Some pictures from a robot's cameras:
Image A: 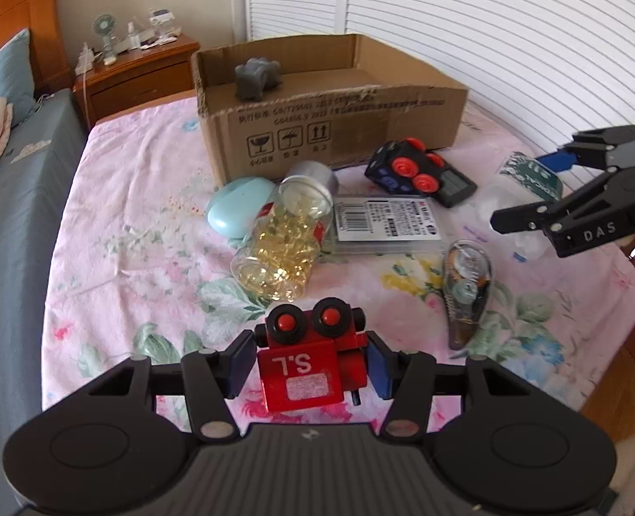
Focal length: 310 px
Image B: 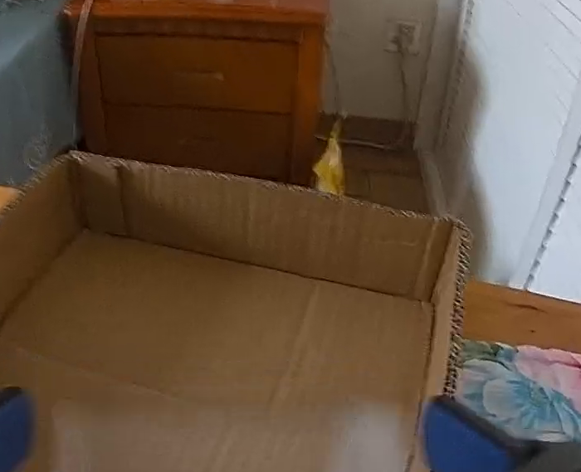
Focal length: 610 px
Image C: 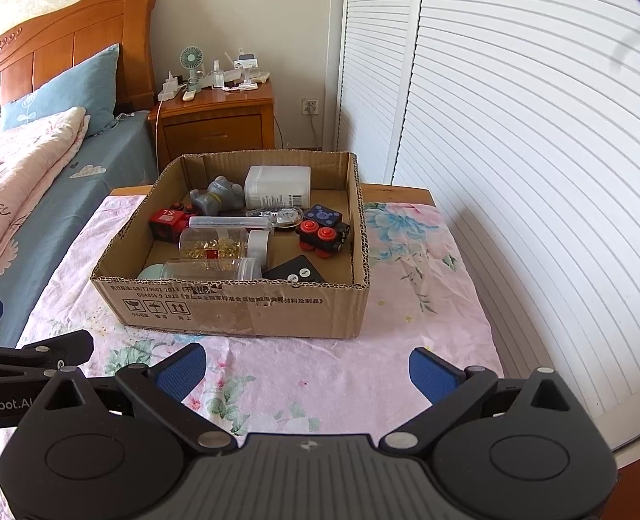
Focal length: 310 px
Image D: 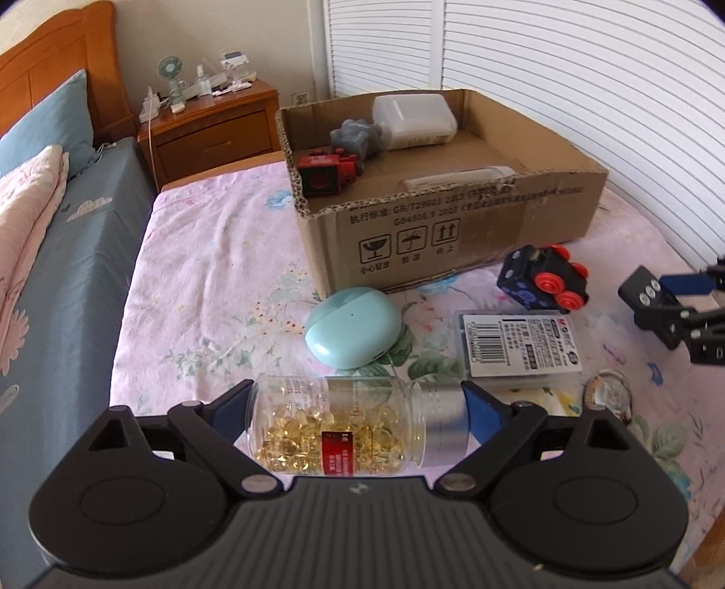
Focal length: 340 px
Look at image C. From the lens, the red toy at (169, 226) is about 34 centimetres away.
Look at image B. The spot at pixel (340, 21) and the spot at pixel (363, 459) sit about 132 centimetres from each other.
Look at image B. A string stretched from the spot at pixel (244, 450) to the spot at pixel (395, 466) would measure 7 centimetres.
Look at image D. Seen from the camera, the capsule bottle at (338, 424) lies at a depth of 11 centimetres.
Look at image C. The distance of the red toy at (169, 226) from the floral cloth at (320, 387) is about 24 centimetres.
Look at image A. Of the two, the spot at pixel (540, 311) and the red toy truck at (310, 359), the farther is the spot at pixel (540, 311).
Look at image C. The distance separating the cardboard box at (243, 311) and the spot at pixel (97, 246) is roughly 29 centimetres.
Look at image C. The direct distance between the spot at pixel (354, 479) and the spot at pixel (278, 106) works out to 162 centimetres.
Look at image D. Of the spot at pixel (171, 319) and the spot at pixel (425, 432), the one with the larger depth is the spot at pixel (171, 319).
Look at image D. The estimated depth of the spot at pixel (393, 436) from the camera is 11 centimetres.
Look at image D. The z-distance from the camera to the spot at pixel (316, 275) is 21 centimetres.
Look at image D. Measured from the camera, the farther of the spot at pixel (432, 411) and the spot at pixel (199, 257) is the spot at pixel (199, 257).
